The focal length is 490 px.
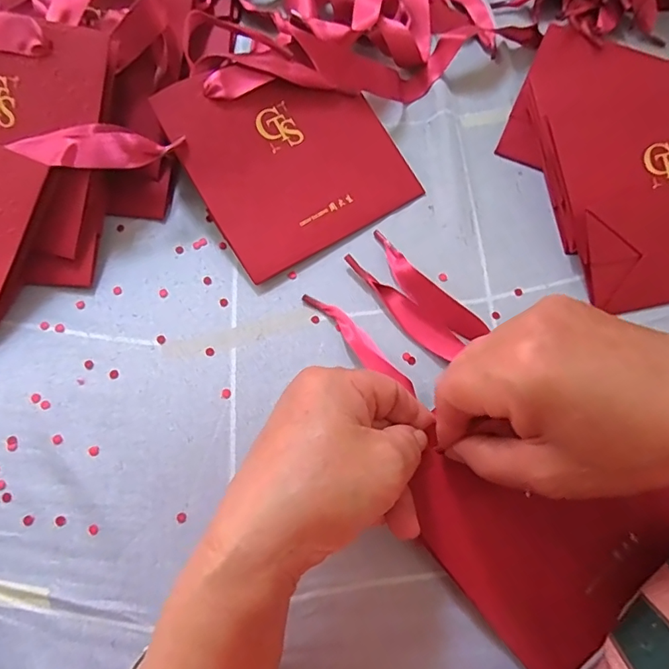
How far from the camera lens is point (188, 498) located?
0.267m

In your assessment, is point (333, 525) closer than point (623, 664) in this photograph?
Yes

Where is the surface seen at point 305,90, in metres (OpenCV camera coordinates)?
(-0.021, -0.171, 0.344)

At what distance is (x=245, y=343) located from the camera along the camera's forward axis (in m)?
0.303

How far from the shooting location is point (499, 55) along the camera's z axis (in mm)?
402

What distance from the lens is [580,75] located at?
1.278 feet

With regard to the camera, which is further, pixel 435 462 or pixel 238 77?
pixel 238 77

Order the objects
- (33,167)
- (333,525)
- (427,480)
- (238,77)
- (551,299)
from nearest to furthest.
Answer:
(333,525) → (551,299) → (427,480) → (33,167) → (238,77)

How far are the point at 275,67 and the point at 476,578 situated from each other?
0.336 m

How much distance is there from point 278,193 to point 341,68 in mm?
102

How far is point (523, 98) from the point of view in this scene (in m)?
0.383

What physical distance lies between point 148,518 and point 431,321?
20.1 centimetres

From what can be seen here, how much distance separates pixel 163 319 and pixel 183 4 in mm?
214

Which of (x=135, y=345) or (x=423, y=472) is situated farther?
(x=135, y=345)

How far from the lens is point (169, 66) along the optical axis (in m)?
0.333

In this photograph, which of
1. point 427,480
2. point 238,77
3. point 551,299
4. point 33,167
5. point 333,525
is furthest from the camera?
point 238,77

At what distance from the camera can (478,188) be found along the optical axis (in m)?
0.355

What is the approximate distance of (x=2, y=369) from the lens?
0.964 feet

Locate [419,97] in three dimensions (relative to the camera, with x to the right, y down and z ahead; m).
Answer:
(0.066, -0.185, 0.386)

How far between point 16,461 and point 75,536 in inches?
2.25

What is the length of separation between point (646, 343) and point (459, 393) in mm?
72

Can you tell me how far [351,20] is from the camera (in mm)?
375

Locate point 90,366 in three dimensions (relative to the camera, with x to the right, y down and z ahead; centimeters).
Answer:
(-14.9, 1.9, 29.5)
